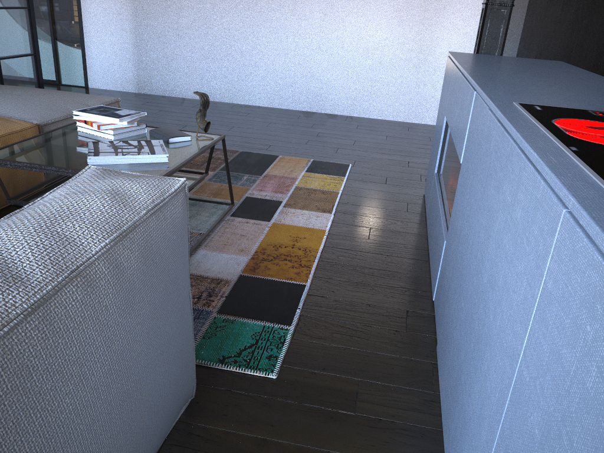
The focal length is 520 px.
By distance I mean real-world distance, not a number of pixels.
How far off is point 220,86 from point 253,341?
4192mm

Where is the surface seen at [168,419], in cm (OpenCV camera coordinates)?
(-32, 45, 124)

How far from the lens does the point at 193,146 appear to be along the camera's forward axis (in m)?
2.37

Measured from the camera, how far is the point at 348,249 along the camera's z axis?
2.44 meters

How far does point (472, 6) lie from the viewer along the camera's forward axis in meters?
4.71

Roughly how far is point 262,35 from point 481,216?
437cm

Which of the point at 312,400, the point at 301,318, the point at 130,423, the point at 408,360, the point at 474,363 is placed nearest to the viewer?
the point at 130,423

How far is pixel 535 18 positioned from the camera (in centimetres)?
897

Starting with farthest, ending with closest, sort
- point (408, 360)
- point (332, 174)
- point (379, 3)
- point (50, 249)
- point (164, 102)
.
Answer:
point (164, 102)
point (379, 3)
point (332, 174)
point (408, 360)
point (50, 249)

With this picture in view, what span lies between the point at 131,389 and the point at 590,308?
77cm

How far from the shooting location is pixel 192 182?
8.38ft

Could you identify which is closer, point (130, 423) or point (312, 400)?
point (130, 423)

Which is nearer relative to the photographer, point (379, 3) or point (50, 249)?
point (50, 249)

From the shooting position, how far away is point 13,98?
10.1ft

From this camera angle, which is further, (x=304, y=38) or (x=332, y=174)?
(x=304, y=38)

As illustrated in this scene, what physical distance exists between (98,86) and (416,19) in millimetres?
3403

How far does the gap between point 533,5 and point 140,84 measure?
732cm

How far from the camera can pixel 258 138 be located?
421 cm

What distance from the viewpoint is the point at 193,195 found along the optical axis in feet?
9.57

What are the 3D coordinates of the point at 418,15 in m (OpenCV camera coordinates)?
(1.07, -1.98, 4.82)

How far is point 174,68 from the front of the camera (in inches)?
214

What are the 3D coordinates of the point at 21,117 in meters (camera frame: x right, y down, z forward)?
(-1.53, -0.61, 2.85)

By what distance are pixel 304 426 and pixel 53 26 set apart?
220 inches
